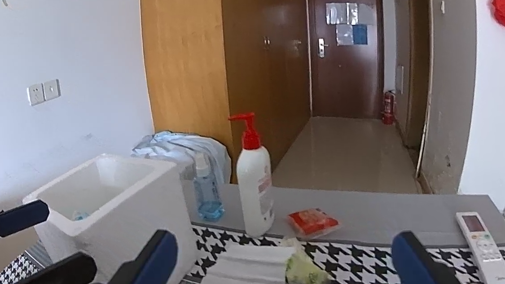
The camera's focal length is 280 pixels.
(1) If you reflected this image in a mirror held along its bottom edge, would the reflection show the remote to the right or left of the red packet seen at <312, 221>?
Solution: right
(2) Trimming the picture from its left side, which would disappear sooner: the red packet seen at <312, 221> or the remote?
Solution: the red packet
(3) Which of the remote or the blue bottle seen at <206, 191> could a straight wire from the camera reach using the shorter length?
Solution: the remote
(4) Which side should I shove the white foam box seen at <112, 209> from, left or right, so it slides out of the frame across the more distant side edge?
Solution: left
